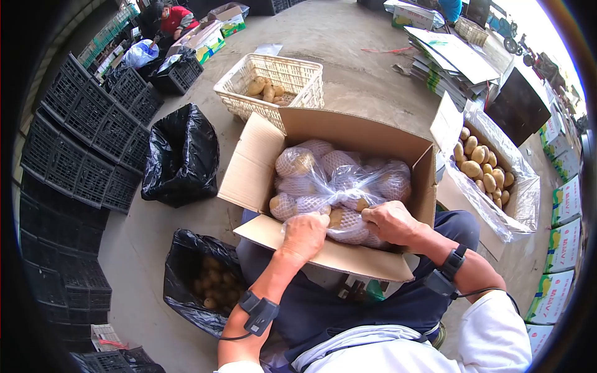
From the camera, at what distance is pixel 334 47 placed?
1160 mm

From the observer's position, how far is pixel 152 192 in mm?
692

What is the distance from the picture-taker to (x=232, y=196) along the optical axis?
18.65 inches

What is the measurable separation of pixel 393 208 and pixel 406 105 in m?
0.907

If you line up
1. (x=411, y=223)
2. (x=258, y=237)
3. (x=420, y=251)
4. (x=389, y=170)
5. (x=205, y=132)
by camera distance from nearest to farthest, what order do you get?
1. (x=420, y=251)
2. (x=411, y=223)
3. (x=258, y=237)
4. (x=389, y=170)
5. (x=205, y=132)

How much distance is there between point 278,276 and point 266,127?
0.425 m

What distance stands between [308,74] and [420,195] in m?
0.771

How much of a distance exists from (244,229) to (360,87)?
1.046m

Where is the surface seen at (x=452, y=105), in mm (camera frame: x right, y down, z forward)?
(578, -286, 523)

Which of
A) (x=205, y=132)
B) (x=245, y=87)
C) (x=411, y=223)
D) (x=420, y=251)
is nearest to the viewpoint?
(x=420, y=251)

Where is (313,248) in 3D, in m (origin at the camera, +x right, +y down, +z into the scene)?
(0.023, 0.134, 0.358)

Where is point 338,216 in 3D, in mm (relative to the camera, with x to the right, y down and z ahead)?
(93, 91, 473)

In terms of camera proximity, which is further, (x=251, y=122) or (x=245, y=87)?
(x=245, y=87)

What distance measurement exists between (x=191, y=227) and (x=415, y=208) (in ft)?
3.387

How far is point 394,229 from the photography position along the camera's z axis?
1.099 feet

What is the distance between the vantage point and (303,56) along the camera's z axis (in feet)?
3.867

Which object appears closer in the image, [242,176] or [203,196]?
[242,176]

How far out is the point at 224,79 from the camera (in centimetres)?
85.1

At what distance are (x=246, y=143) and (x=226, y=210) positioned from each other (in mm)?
525

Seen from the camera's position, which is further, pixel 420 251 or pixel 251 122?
pixel 251 122

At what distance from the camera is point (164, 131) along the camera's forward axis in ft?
2.779

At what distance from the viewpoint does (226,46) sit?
1.340 m

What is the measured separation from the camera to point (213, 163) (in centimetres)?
94.1
